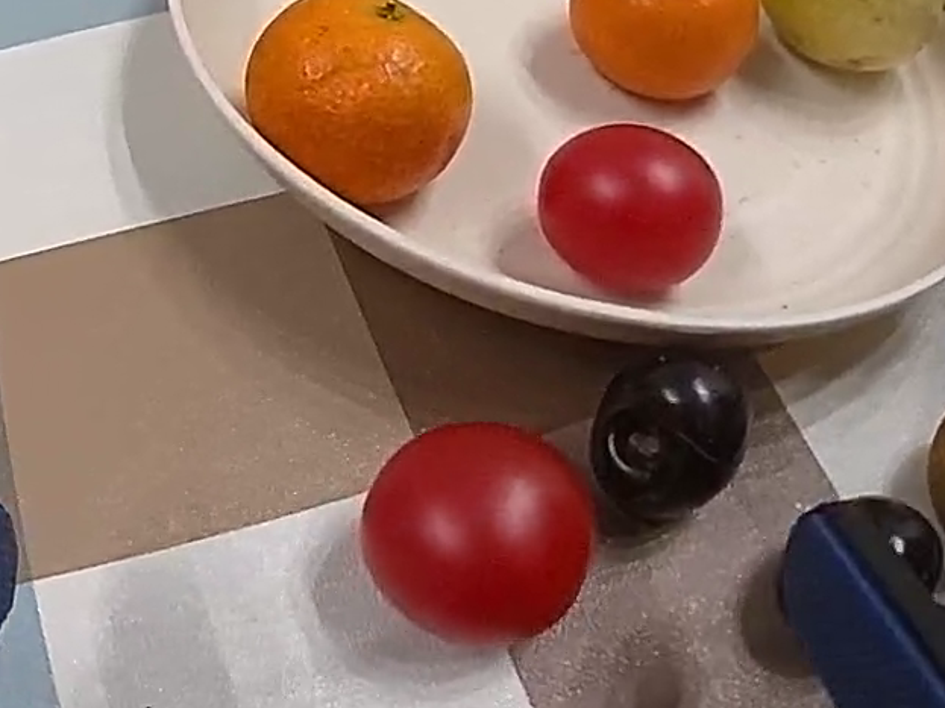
Q: If a hand at the photo's centre retreats from the cream plate seen at <863, 188>, does it go left or right? Answer in JSON.
A: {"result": "left"}
Q: Would a gripper entering from the left border of the photo reach the cream plate seen at <863, 188> sooner than one entering from the right border? Answer in JSON.
A: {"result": "no"}
